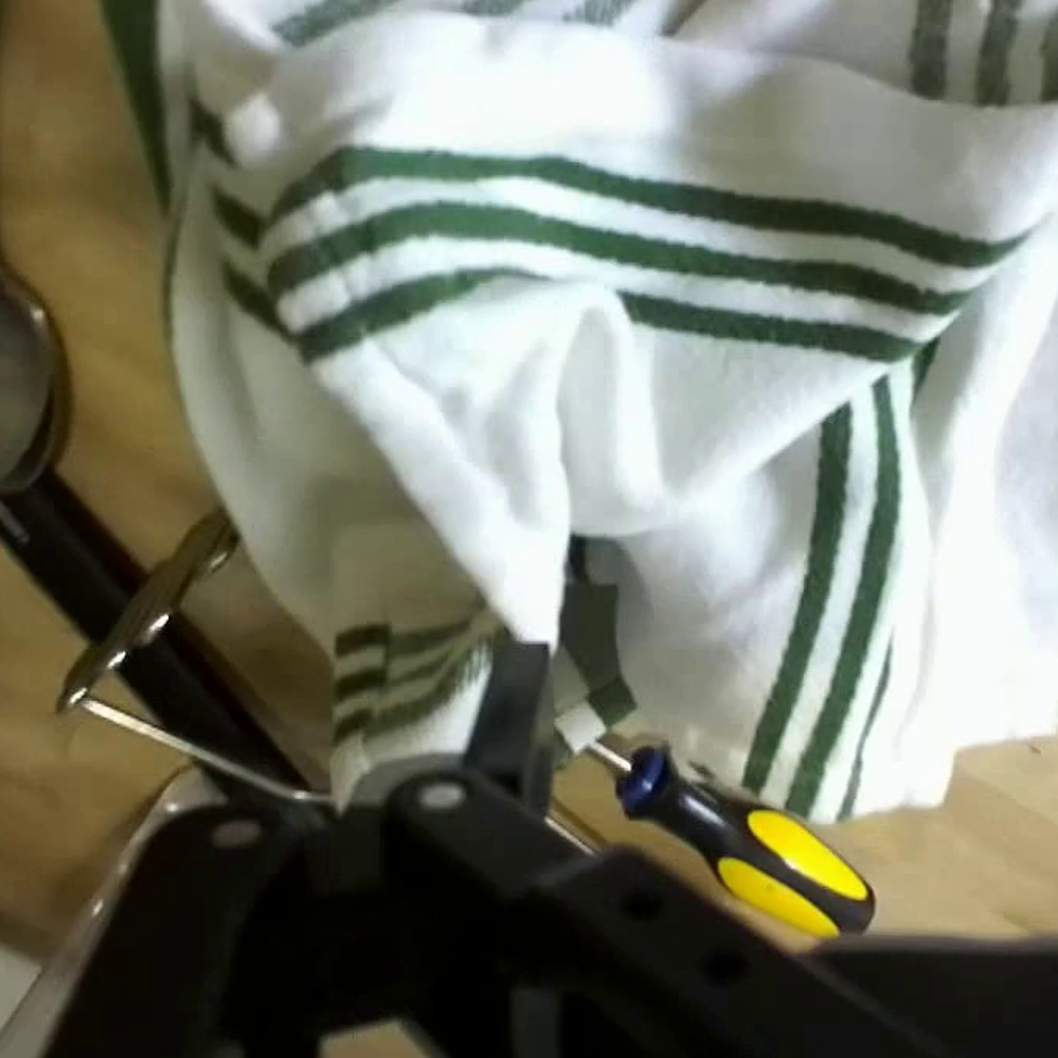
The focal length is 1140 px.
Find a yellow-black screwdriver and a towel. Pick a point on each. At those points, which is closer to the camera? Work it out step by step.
Yellow-black screwdriver: pixel (757, 844), depth ≈ 35.6 cm
Towel: pixel (965, 454), depth ≈ 22.3 cm
Depths: 22.3 < 35.6
Answer: towel
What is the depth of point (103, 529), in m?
0.342
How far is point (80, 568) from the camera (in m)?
0.339
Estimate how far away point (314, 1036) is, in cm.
11.3
